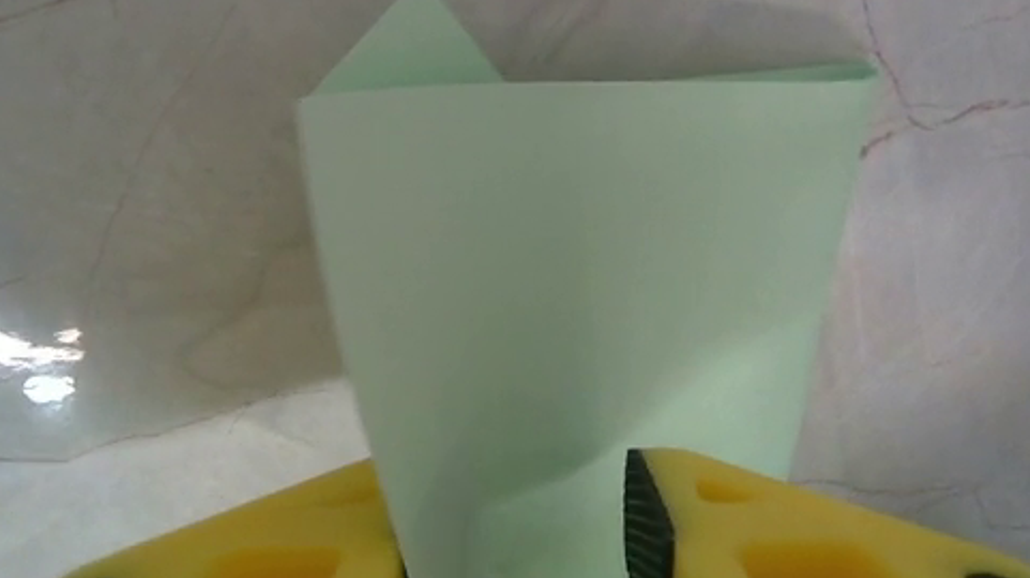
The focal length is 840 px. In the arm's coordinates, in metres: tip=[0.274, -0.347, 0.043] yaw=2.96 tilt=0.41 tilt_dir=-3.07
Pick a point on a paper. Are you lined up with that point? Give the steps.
Paper: pixel (585, 277)
Going straight down, the gripper lands at: (466, 378)
Gap right in the image: about 0.012 m
Gap up in the image: about 0.017 m
Image right, in the arm's axes = (cos(yaw), sin(yaw)) = (cos(2.96), sin(2.96)) = (-0.984, 0.181)
Image up, in the arm's axes = (-sin(yaw), cos(yaw)) = (-0.181, -0.984)
Move = gap right * image right + gap up * image up = 0.012 * (-0.984, 0.181) + 0.017 * (-0.181, -0.984) = (-0.015, -0.015) m
New position = tip + move = (0.274, -0.347) + (-0.015, -0.015) = (0.259, -0.362) m
Length of the move = sqrt((-0.015)^2 + (-0.015)^2) = 0.021 m
Lined up (within 0.02 m)? 0.021 >= 0.02, so no
